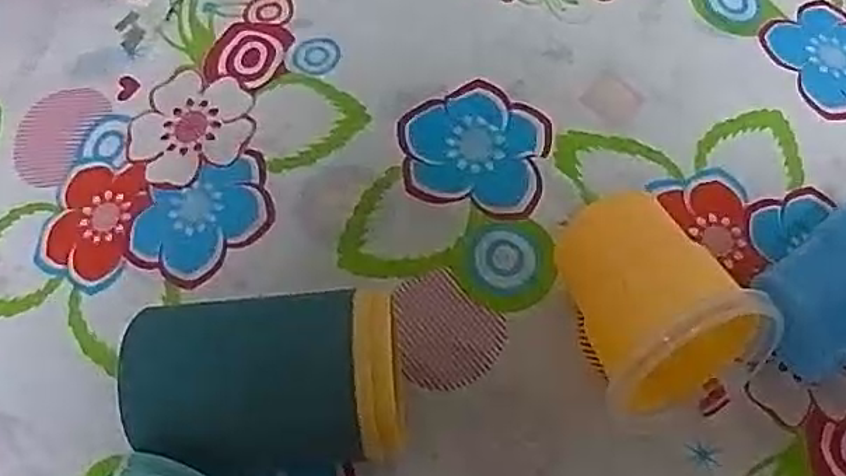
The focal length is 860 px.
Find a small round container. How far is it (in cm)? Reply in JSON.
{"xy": [668, 319], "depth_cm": 30.8}
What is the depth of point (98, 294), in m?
0.38
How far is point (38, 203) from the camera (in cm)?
40.1
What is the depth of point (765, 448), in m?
0.36
